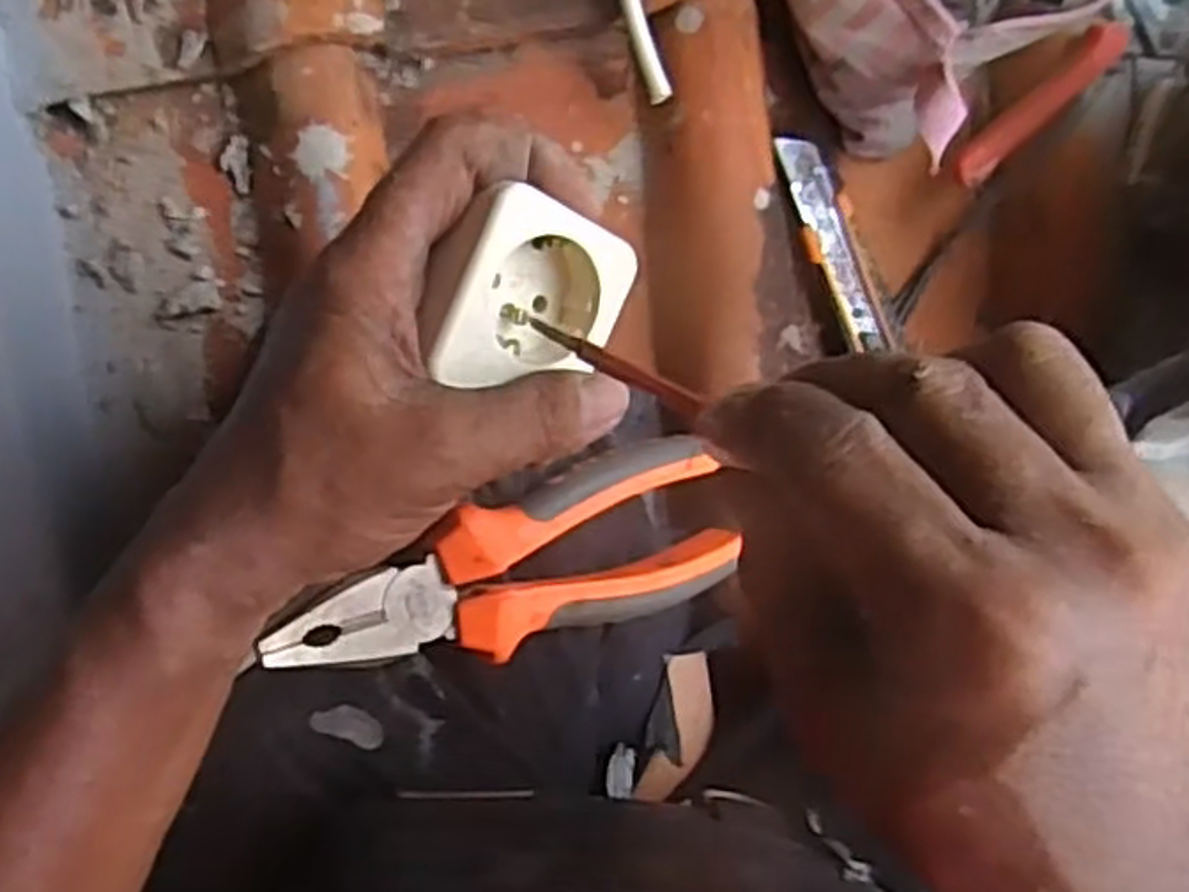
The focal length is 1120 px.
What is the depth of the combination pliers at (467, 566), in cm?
38.6
